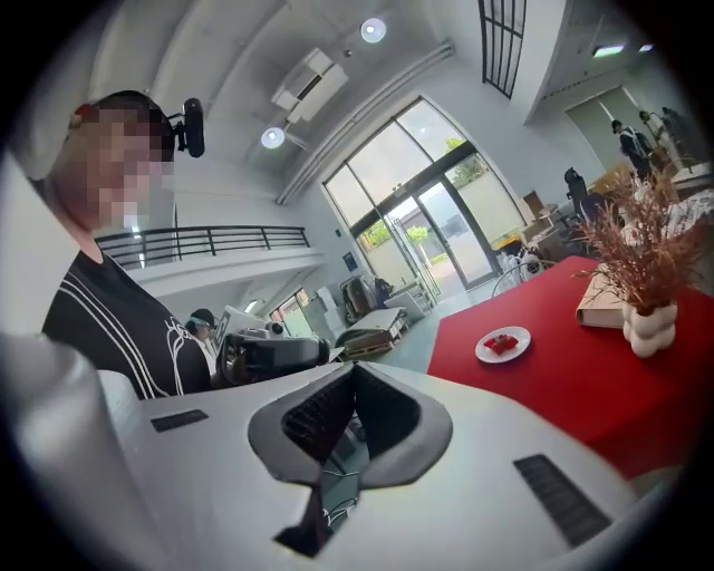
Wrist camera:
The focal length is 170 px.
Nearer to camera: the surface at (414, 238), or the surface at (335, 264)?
the surface at (414, 238)

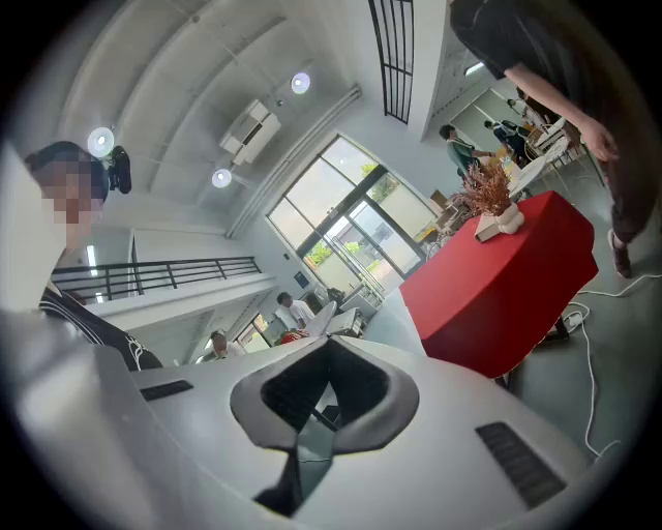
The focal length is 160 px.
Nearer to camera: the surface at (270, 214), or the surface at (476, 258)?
the surface at (476, 258)

